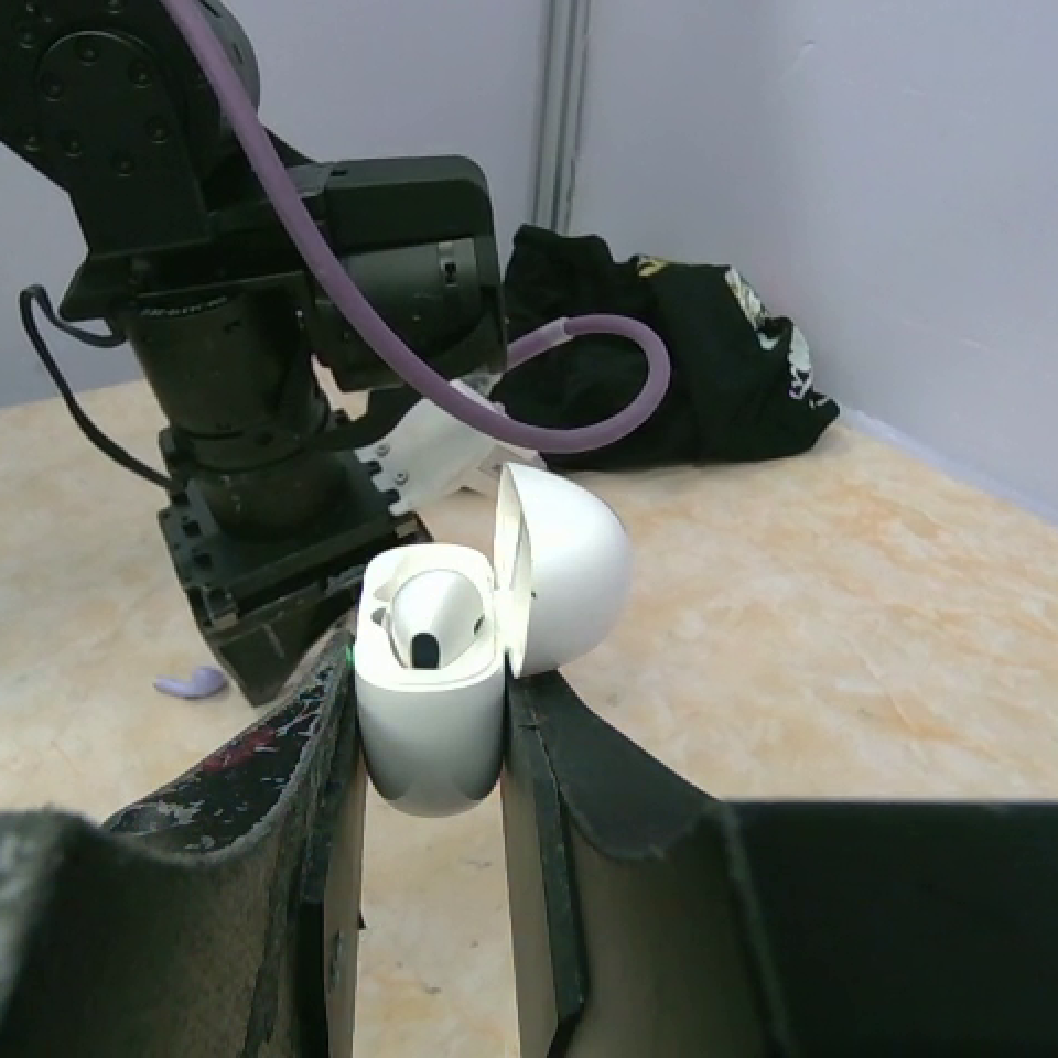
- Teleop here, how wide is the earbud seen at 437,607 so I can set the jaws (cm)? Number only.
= 1.4
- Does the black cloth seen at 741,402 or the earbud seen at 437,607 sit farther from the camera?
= black cloth
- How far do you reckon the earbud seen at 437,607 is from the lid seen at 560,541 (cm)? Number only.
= 1.9
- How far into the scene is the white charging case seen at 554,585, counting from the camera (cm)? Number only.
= 11.1
